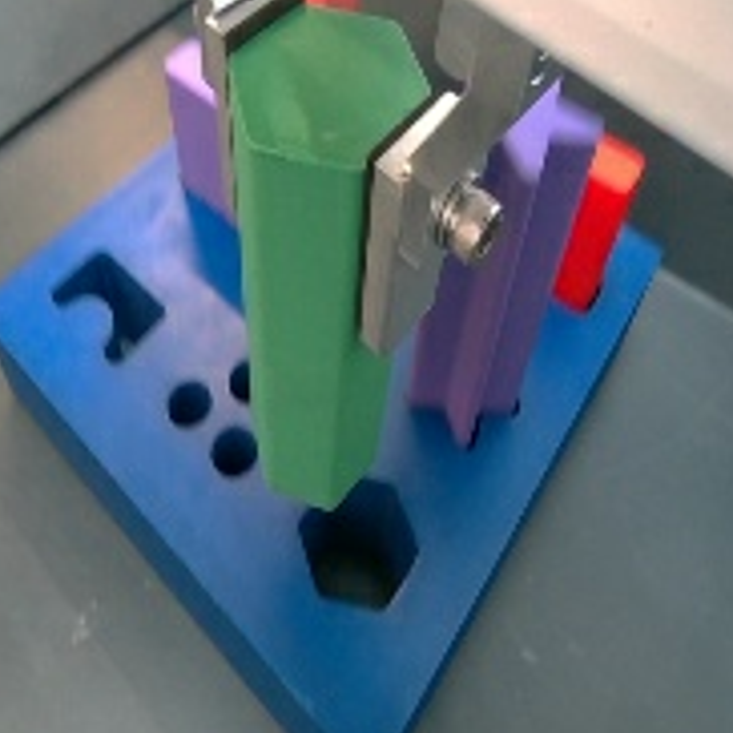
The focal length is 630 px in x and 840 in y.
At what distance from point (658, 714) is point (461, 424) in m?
0.118

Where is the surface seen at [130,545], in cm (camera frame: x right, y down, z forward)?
(-10.7, 6.1, 27.5)

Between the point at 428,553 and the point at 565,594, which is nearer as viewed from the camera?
the point at 428,553

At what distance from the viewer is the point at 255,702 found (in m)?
0.249

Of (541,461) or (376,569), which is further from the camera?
(376,569)

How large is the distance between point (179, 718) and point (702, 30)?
24.6 cm

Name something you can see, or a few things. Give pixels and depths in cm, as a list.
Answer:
- board [175,517]: 22.9 cm

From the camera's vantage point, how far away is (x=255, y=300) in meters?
0.138

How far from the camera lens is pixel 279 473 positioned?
180 millimetres

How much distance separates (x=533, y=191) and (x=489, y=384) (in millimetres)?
84

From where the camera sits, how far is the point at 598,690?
26.4 cm

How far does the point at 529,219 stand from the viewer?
20.2cm

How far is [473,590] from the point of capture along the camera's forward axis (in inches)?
8.93

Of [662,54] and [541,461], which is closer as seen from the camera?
[662,54]

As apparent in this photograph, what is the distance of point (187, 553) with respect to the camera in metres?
0.223

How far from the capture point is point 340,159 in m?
0.113

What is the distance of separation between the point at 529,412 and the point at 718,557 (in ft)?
0.352

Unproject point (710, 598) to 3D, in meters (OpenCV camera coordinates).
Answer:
(0.147, 0.075, 0.287)
